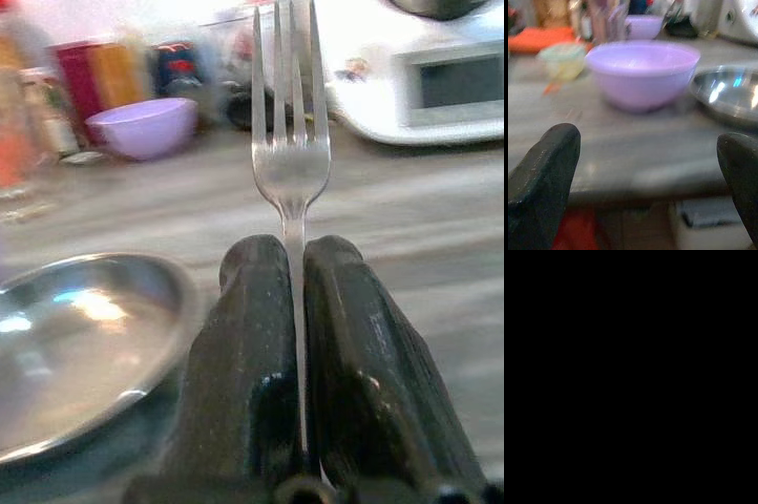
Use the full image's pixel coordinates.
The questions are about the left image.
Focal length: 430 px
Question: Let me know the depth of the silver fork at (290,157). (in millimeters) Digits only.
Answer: 120

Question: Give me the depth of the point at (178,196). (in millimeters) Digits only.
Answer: 436

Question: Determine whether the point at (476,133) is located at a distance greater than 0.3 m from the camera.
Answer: Yes.

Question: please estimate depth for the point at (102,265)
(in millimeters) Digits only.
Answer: 259

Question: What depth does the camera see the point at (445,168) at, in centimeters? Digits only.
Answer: 38.4

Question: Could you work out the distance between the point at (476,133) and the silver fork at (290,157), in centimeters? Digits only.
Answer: 35.3

